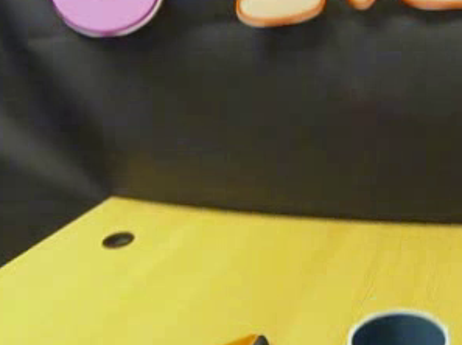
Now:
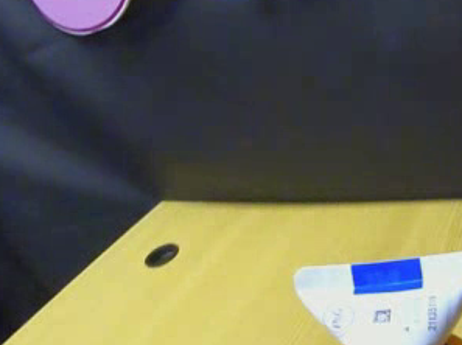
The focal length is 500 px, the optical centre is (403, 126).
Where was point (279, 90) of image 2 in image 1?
[255, 116]
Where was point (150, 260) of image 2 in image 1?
[106, 243]
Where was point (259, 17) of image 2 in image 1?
[259, 55]
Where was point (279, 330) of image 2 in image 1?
[231, 302]
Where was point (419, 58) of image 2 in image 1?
[373, 108]
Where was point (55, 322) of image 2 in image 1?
[9, 284]
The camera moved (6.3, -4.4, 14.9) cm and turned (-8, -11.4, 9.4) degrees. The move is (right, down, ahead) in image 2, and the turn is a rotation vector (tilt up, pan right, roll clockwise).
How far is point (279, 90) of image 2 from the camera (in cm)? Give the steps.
Match in image 1: (255, 116)
Lens distortion: too large to triangulate
Depth by eye ≈ 54.9 cm
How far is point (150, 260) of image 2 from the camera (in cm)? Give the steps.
Match in image 1: (106, 243)
Lens distortion: too large to triangulate
Depth by eye ≈ 59.3 cm
